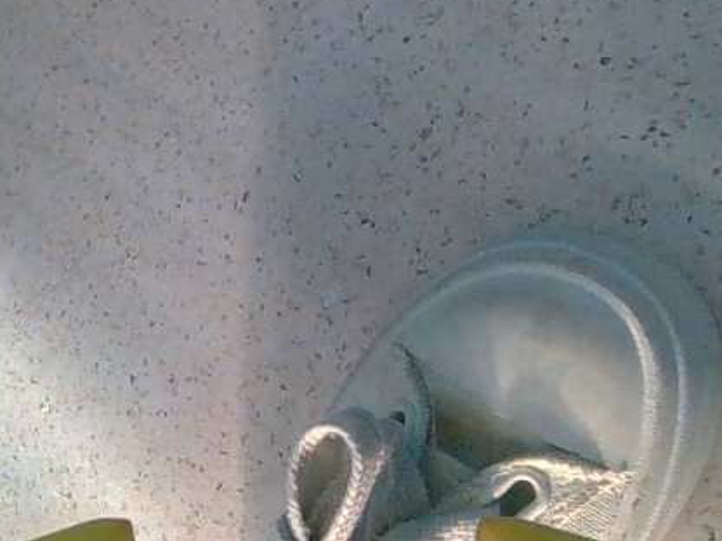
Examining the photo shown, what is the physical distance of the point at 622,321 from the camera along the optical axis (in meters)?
0.17

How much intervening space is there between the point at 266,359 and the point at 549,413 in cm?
13.9

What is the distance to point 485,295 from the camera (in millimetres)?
182

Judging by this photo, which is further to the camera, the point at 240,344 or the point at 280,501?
the point at 240,344

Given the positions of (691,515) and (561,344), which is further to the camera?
(691,515)

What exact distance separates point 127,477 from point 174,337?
72mm

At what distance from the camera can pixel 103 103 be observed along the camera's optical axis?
358 millimetres

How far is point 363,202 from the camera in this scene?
264mm

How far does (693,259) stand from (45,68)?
0.36 meters

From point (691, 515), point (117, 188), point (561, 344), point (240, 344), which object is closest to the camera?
point (561, 344)

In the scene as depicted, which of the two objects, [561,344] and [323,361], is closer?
[561,344]

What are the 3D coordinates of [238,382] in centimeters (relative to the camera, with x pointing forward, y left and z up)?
(28.3, 5.2, -4.8)

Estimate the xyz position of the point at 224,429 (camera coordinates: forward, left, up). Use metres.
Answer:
(0.284, 0.058, -0.068)

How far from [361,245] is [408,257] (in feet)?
0.07

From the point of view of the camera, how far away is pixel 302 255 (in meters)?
0.28

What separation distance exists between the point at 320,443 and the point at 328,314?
5.26 inches

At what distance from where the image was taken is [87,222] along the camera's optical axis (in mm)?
350

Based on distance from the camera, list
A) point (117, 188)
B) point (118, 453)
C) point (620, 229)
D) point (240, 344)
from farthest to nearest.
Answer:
point (117, 188)
point (118, 453)
point (240, 344)
point (620, 229)

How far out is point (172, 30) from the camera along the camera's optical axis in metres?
0.34

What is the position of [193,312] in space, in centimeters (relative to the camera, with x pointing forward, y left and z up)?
(30.2, 7.6, -1.9)

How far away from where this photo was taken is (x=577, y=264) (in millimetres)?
174

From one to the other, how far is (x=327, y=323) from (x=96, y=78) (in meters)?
0.21

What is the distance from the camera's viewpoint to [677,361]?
0.544 ft
